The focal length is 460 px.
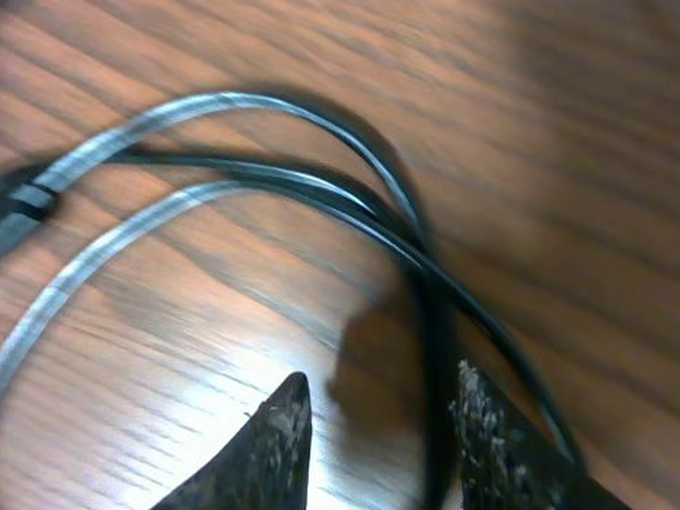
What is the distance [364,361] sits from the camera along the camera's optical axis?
11.1 centimetres

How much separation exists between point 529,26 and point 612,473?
109 millimetres

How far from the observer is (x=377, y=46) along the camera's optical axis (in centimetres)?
11.6

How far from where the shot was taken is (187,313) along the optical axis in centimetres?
11.9

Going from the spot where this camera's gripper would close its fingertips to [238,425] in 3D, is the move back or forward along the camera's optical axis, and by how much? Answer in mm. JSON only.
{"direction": "forward", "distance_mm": 21}

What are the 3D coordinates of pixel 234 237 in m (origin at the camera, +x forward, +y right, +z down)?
(0.119, -0.026, -0.005)

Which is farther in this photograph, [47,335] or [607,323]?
[47,335]

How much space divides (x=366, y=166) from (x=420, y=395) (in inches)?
2.26

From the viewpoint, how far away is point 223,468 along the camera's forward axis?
0.067 metres

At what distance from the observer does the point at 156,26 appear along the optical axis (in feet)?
0.412

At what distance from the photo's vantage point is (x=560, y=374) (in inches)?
4.09

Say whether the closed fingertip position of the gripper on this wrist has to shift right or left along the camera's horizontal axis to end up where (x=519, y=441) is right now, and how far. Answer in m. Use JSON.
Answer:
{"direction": "right", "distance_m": 0.023}

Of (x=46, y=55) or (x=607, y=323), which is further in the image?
(x=46, y=55)

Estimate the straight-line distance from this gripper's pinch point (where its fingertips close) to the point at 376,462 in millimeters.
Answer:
21

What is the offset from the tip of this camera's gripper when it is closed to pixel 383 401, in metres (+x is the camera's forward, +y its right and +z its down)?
(0.015, 0.004, 0.001)

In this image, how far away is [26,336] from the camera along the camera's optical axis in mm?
126

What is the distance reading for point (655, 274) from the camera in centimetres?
10.2

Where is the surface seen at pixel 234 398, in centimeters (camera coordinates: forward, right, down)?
(11.6, -2.6, 3.6)

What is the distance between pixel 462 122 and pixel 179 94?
74 mm

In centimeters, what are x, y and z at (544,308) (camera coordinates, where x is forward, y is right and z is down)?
(10.5, 4.8, 1.3)

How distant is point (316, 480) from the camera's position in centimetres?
11.1

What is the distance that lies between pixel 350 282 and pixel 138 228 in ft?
0.188

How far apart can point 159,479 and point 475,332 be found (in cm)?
8.7

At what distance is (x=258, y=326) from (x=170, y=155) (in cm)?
5.0
